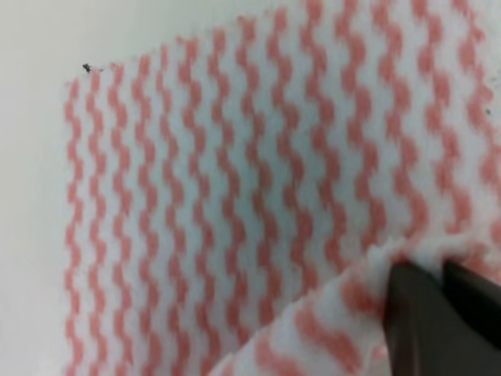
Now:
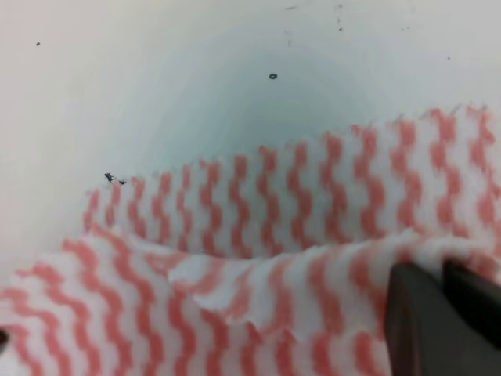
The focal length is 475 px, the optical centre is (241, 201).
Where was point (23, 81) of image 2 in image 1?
out of view
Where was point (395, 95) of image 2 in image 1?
out of view
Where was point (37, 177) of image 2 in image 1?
[16, 75]
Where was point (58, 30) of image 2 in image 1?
out of view
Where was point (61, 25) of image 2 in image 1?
out of view
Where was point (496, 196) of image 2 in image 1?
[478, 35]
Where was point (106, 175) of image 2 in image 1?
[84, 66]
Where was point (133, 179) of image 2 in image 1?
[112, 65]
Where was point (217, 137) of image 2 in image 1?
[194, 12]
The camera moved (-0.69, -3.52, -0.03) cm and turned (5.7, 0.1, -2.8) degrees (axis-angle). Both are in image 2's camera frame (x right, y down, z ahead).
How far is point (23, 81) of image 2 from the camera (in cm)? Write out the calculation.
In image 1: out of view, so can't triangulate
Depth by eye ≈ 30.0 cm
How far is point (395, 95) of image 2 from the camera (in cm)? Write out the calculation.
In image 1: out of view, so can't triangulate
Depth by eye ≈ 20.2 cm
